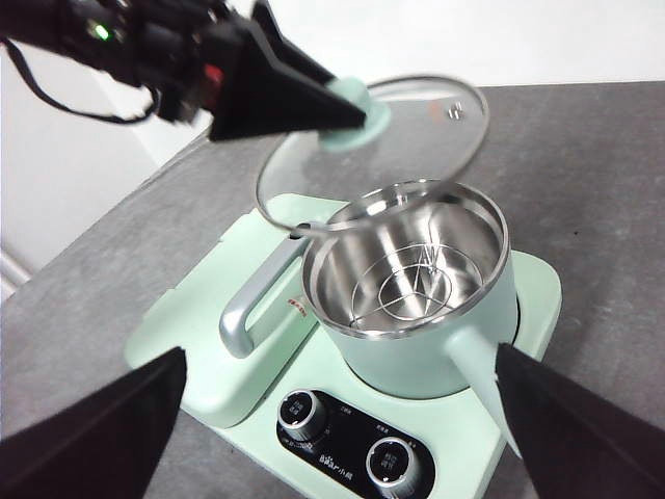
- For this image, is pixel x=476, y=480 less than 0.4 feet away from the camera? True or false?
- False
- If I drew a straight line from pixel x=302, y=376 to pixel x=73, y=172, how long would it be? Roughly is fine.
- 4 feet
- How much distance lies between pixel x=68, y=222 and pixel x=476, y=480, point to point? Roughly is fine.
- 5 feet
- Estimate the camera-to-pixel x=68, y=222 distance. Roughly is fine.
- 5 feet
